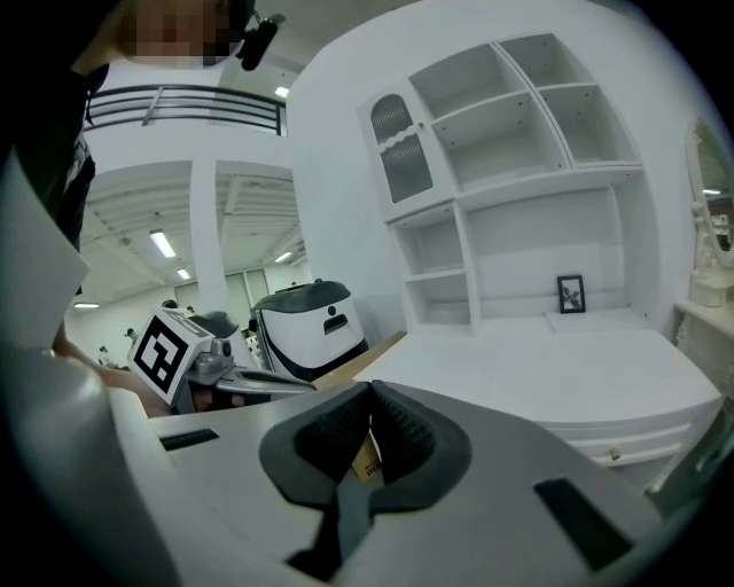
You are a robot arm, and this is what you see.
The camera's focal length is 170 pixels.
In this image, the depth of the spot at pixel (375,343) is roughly 1.35 m.
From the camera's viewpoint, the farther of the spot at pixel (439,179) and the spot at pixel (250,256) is the spot at pixel (250,256).
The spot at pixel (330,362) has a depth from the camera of 0.90 m.
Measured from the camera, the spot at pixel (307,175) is 1.49 m away.
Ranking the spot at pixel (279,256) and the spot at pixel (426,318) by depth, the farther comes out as the spot at pixel (279,256).
